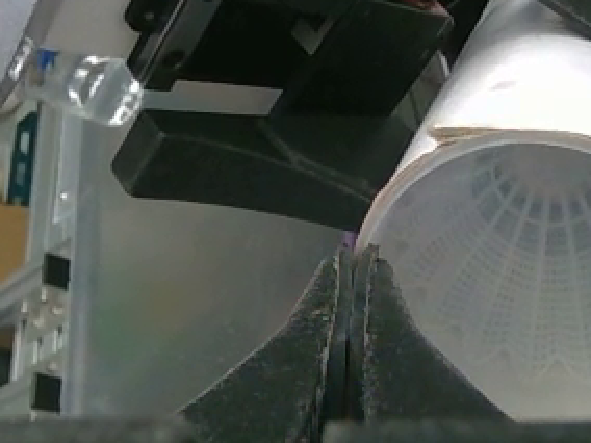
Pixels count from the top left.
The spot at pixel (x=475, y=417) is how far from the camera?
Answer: 7.8 cm
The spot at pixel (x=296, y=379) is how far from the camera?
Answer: 9.2 cm
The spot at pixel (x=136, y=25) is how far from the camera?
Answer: 19.4 cm
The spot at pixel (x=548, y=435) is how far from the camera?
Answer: 3.3 cm
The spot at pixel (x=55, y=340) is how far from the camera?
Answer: 76.5 cm
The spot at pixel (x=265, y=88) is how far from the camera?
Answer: 23.0 cm
